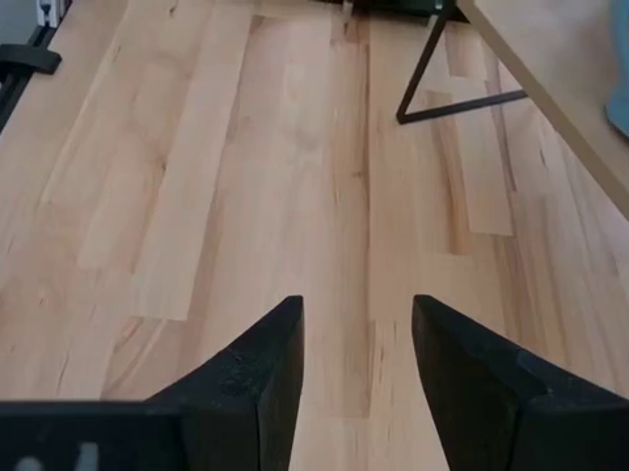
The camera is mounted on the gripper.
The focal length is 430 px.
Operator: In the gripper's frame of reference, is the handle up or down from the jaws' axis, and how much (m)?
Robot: 0.082 up
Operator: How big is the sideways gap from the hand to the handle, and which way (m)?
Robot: 0.164 right
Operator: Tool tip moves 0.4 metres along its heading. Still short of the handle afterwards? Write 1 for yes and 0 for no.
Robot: 0
